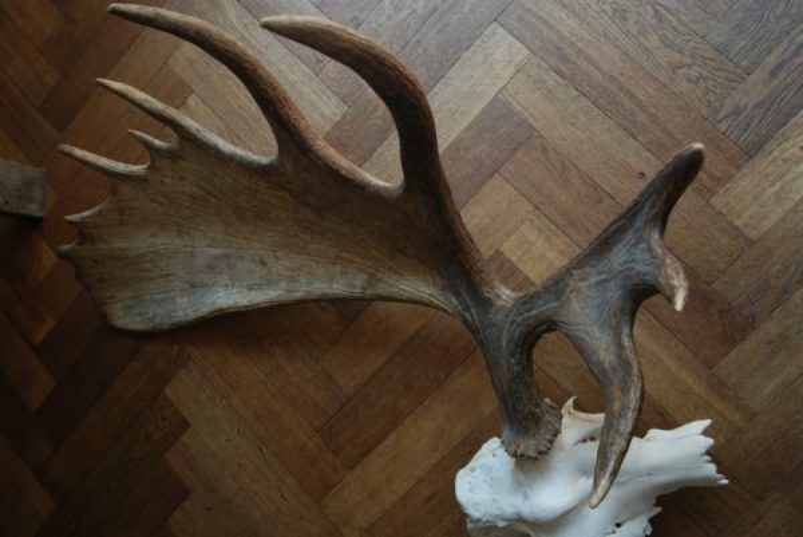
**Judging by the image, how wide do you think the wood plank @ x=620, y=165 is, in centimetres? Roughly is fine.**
6 centimetres

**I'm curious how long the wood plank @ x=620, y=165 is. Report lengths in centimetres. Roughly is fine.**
30 centimetres

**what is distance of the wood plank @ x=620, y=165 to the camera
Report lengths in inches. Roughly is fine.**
44 inches

